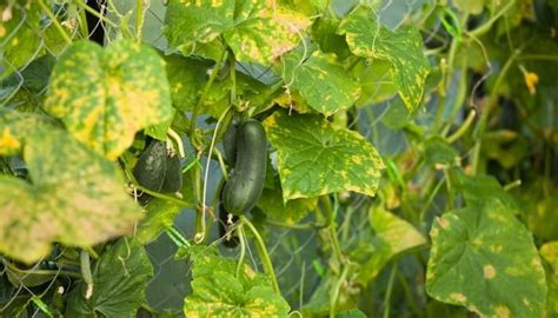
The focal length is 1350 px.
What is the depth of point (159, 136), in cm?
155.3
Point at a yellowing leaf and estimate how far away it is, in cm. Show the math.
Pixel: (108, 93)
Edge pixels: (46, 98), (168, 90)
Size in the image = √((168 - 46)² + (98 - 90)²) = 122 px
Real size ≈ 12.3 cm
Distance from the camera = focal length × real size / size in the image = 1350 × 12.3 / 122 = 136.1 cm
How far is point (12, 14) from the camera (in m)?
1.46
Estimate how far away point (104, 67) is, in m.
1.36
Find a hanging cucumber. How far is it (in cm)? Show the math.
Pixel: (246, 169)
Edge pixels: (238, 214), (256, 120)
Size in the image = √((256 - 238)² + (214 - 120)²) = 96 px
Real size ≈ 11.6 cm
Distance from the camera = focal length × real size / size in the image = 1350 × 11.6 / 96 = 163.1 cm
